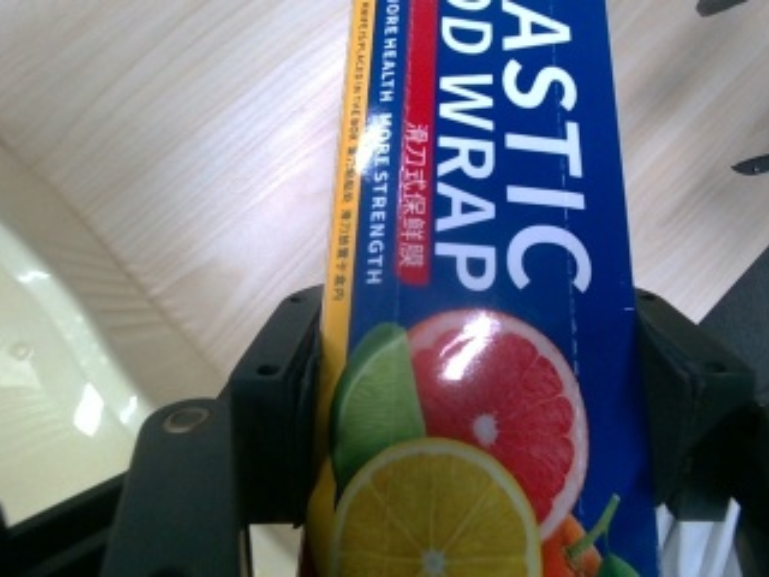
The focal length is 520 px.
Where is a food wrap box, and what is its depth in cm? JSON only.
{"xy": [484, 448], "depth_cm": 7.7}
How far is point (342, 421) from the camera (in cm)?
7.8
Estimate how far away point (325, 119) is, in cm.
32.0
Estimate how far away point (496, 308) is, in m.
0.086
